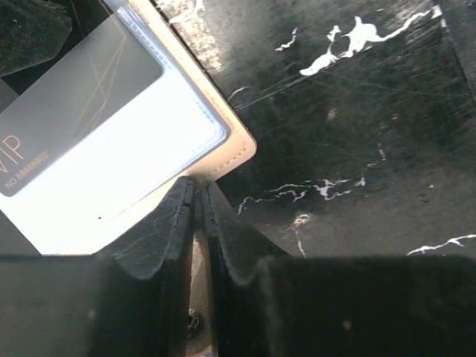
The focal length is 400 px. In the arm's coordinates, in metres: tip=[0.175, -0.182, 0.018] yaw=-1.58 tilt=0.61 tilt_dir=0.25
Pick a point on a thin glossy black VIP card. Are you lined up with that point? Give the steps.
Thin glossy black VIP card: pixel (105, 72)
Going straight down, the gripper lands at: (196, 187)
Gap right in the image ≈ -0.032 m
Gap up in the image ≈ 0.043 m
Image right, in the arm's axes = (cos(yaw), sin(yaw)) = (cos(-1.58), sin(-1.58)) = (-0.009, -1.000)
Image up, in the arm's axes = (-sin(yaw), cos(yaw)) = (1.000, -0.009)
Move = gap right × image right + gap up × image up = -0.032 × (-0.009, -1.000) + 0.043 × (1.000, -0.009) = (0.043, 0.032) m
Goal = tip + move = (0.175, -0.182) + (0.043, 0.032) = (0.218, -0.150) m
Length of the move = √(0.043² + 0.032²) = 0.054 m
Lined up (within 0.02 m)? 0.054 ≥ 0.02, so no
